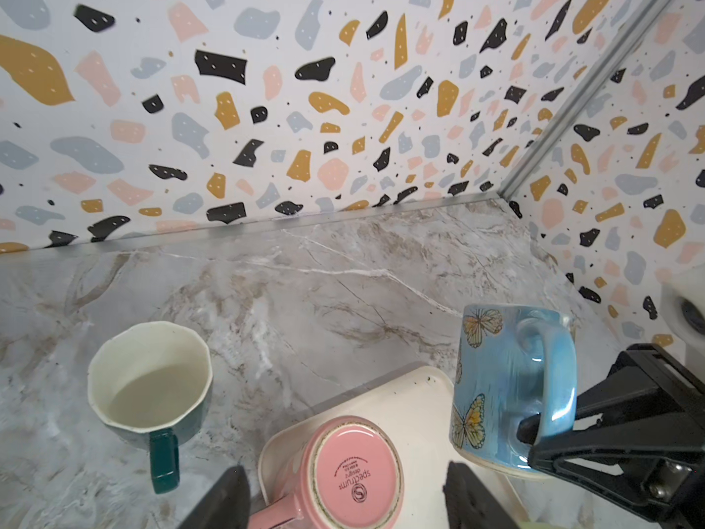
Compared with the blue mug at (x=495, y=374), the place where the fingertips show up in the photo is lower.
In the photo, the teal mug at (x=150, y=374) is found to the left of the gripper.
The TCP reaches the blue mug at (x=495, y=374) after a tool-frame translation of 10.8 centimetres right, 6.8 centimetres down and 12.9 centimetres forward.
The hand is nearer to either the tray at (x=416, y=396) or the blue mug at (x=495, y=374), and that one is the blue mug.
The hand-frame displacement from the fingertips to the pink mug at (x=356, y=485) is 0.7 centimetres right, 14.6 centimetres down and 10.5 centimetres forward.
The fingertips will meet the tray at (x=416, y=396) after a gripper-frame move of 9.2 centimetres right, 21.9 centimetres down and 27.5 centimetres forward.
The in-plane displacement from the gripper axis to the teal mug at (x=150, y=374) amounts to 17.3 centimetres left and 10.2 centimetres down.
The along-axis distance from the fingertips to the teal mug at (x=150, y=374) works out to 17.5 centimetres.
